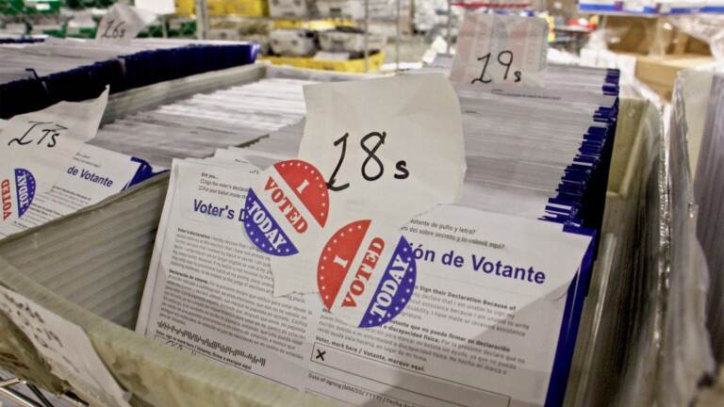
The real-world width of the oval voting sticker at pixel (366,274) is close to two inches.
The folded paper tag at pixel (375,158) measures three inches across.
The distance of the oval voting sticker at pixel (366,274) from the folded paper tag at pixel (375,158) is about two inches.
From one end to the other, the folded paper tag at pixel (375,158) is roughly five inches.
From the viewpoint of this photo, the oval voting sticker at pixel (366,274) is fourteen inches away.
